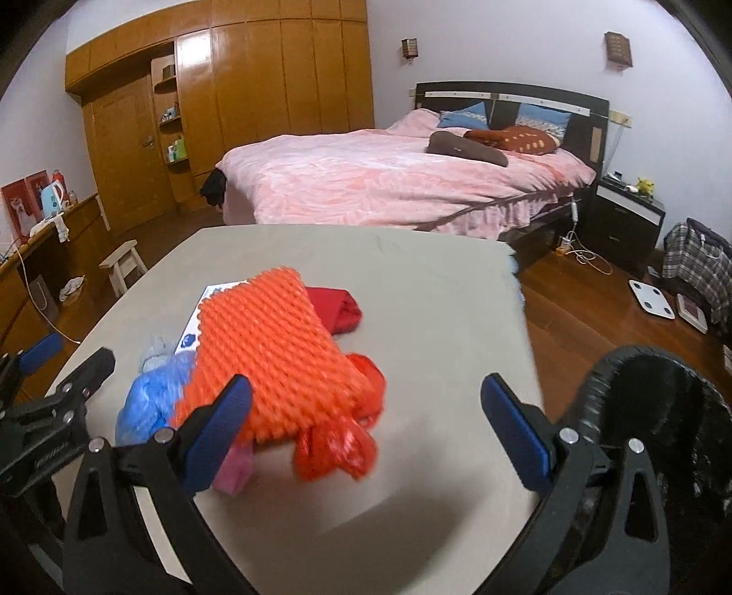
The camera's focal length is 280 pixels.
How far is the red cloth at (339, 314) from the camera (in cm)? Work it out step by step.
True span ≈ 4.3 cm
Edge pixels: (325, 288), (349, 331)
Apparent span = √((349 - 325)² + (331 - 288)²) = 49 px
Depth = focal length × true span / apparent span = 280 × 4.3 / 49 = 24.6 cm
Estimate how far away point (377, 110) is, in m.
2.923
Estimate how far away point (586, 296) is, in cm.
101.1
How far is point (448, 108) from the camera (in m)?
2.066
